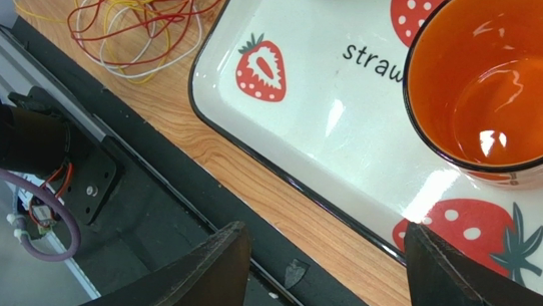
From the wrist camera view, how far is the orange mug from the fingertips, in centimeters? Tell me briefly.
Estimated at 17.4cm.
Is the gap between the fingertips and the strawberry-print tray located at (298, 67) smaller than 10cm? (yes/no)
No.
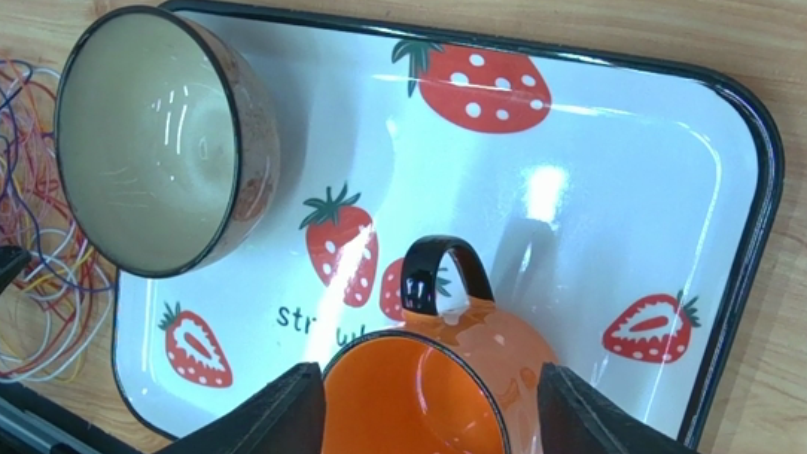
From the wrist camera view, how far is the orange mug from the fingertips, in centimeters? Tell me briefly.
Estimated at 18.1cm.
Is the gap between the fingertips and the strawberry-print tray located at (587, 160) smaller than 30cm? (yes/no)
Yes.
